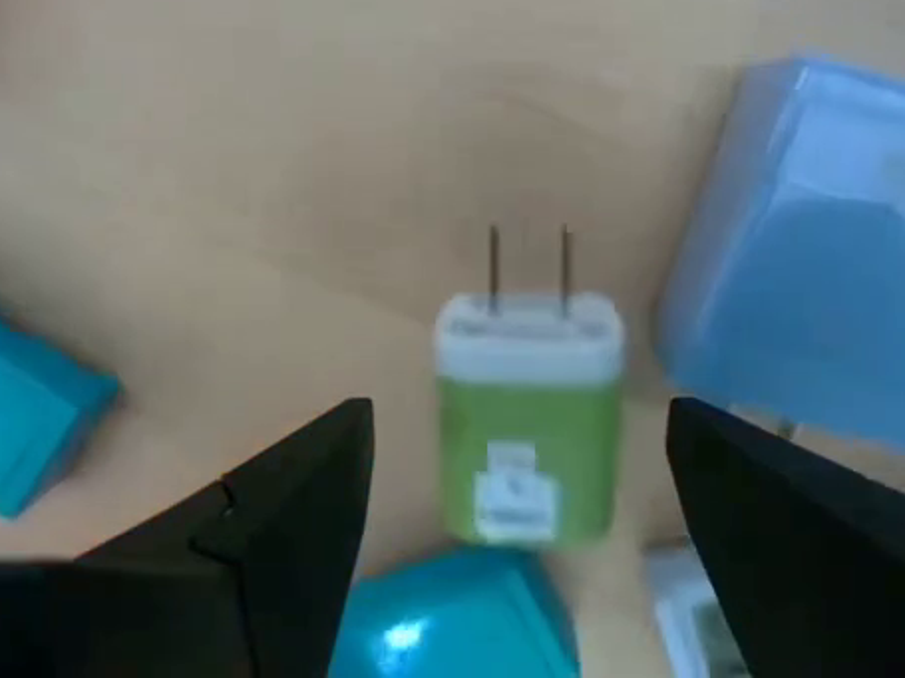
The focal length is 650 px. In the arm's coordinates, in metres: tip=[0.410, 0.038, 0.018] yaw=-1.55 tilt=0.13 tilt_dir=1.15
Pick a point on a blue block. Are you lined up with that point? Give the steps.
Blue block: at (460, 617)
Where the gripper would land: (530, 425)
Error right in the image ≈ -0.013 m
Error up in the image ≈ -0.055 m
Image right, in the arm's axes = (cos(yaw), sin(yaw)) = (cos(-1.55), sin(-1.55)) = (0.021, -1.000)
Image up, in the arm's axes = (-sin(yaw), cos(yaw)) = (1.000, 0.021)
Move = error right × image right + error up × image up = -0.013 × (0.021, -1.000) + (-0.055) × (1.000, 0.021) = (-0.055, 0.012) m
Target = tip + move = (0.410, 0.038) + (-0.055, 0.012) = (0.355, 0.050) m
Distance to move = √((-0.055)² + 0.012²) = 0.056 m
Lined up (within 0.02 m)? 0.056 ≥ 0.02, so no
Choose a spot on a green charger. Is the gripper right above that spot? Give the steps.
Green charger: at (532, 346)
Where the gripper would land: (530, 425)
Error right in the image ≈ 0.000 m
Error up in the image ≈ 0.014 m
Image right, in the arm's axes = (cos(yaw), sin(yaw)) = (cos(-1.55), sin(-1.55)) = (0.021, -1.000)
Image up, in the arm's axes = (-sin(yaw), cos(yaw)) = (1.000, 0.021)
Move = error right × image right + error up × image up = 0.000 × (0.021, -1.000) + 0.014 × (1.000, 0.021) = (0.014, 0.000) m
Target = tip + move = (0.410, 0.038) + (0.014, 0.000) = (0.424, 0.038) m
Distance to move = √(0.014² + 0.000²) = 0.014 m
Lined up (within 0.02 m)? 0.014 < 0.02, so yes
